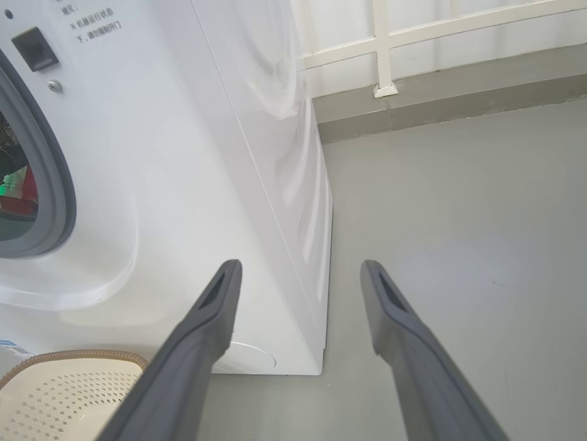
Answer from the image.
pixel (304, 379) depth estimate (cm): 42
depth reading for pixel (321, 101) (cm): 90
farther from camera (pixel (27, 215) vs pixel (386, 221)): pixel (386, 221)
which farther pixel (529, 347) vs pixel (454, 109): pixel (454, 109)
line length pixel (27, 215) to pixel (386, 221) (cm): 57
